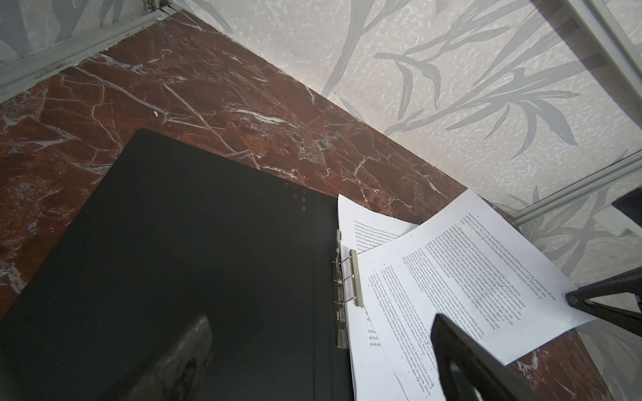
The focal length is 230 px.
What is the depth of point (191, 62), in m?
0.381
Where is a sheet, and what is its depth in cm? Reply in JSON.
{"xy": [462, 268], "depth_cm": 34.1}
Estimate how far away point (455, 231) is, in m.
0.370
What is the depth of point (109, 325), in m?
0.172
